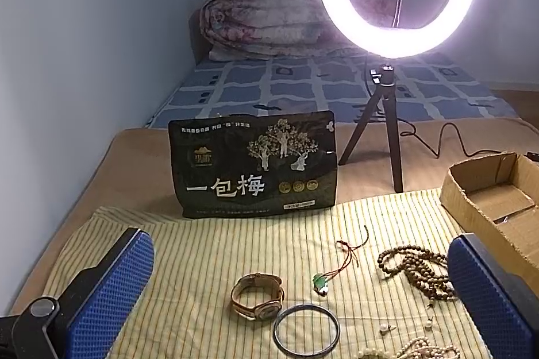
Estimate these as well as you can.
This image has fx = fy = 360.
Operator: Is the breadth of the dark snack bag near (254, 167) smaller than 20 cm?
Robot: yes
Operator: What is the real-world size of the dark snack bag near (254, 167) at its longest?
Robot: 23.5 cm
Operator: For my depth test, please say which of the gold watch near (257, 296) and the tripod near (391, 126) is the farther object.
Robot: the tripod
